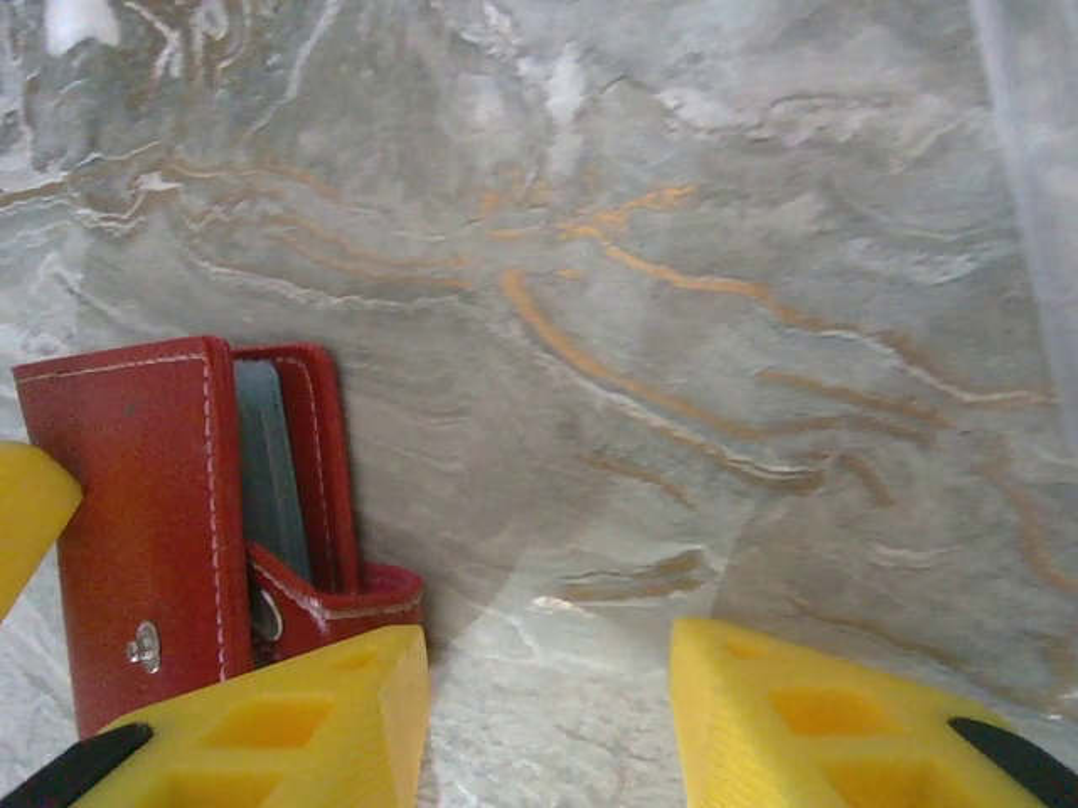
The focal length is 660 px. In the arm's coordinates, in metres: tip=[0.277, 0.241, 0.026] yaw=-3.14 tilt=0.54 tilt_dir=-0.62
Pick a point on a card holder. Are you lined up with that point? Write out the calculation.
Card holder: pixel (181, 601)
Going straight down, the gripper lands at: (581, 618)
Gap right in the picture: about -0.063 m
Gap up in the picture: about 0.001 m
Picture right, in the arm's axes = (cos(yaw), sin(yaw)) = (cos(-3.14), sin(-3.14)) = (-1.000, -0.002)
Picture up, in the arm's axes = (-sin(yaw), cos(yaw)) = (0.002, -1.000)
Move = gap right * picture right + gap up * picture up = -0.063 * (-1.000, -0.002) + 0.001 * (0.002, -1.000) = (0.063, -0.001) m
New position = tip + move = (0.277, 0.241) + (0.063, -0.001) = (0.340, 0.240) m
Length of the move = sqrt(0.063^2 + (-0.001)^2) = 0.063 m
Lined up (within 0.02 m)? 0.063 >= 0.02, so no
